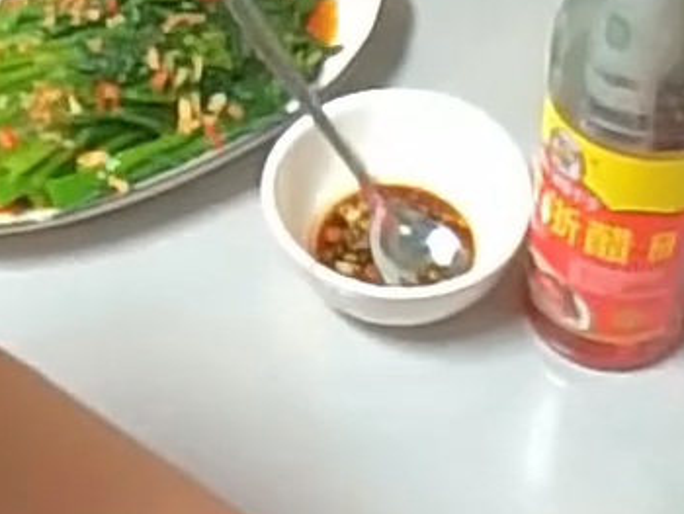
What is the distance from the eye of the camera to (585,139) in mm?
447

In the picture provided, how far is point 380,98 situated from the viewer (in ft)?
1.888

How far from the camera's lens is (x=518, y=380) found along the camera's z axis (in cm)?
54.2

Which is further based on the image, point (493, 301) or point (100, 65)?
point (100, 65)

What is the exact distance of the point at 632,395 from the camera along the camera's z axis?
536 mm

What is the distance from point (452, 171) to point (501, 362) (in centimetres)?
9.5

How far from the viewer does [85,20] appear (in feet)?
2.076

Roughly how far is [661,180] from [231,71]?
24.3 centimetres

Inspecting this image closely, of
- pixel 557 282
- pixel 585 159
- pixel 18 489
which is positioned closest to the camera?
pixel 18 489

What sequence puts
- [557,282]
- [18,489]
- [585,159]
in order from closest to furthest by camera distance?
[18,489] < [585,159] < [557,282]

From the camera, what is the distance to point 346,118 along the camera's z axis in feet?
1.901

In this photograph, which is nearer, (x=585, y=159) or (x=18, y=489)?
(x=18, y=489)

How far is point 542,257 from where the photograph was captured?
1.696 ft

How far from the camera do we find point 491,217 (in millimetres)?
595

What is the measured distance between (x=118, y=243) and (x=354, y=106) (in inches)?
5.02

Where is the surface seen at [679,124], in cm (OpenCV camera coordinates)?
(11.0, -4.4, 42.4)

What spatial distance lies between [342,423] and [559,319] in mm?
103

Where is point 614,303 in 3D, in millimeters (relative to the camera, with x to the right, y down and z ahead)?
(106, 18, 508)

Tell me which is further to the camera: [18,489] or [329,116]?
[329,116]

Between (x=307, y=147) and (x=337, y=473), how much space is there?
0.140 metres

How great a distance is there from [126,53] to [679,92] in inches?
11.55

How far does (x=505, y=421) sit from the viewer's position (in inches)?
21.13

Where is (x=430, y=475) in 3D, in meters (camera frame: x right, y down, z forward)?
(0.036, 0.089, 0.535)
